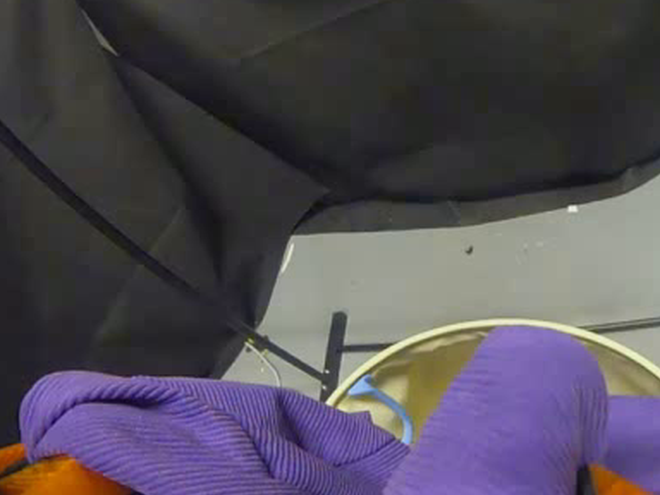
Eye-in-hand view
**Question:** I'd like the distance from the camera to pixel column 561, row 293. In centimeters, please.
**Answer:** It's roughly 93.8 cm from the lens.

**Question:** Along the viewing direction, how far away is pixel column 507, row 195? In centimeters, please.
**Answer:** Its depth is about 116.8 cm.

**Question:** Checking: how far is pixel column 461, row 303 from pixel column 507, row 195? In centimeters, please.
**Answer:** It's about 32.0 cm.

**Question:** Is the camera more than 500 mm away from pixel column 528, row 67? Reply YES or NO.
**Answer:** YES

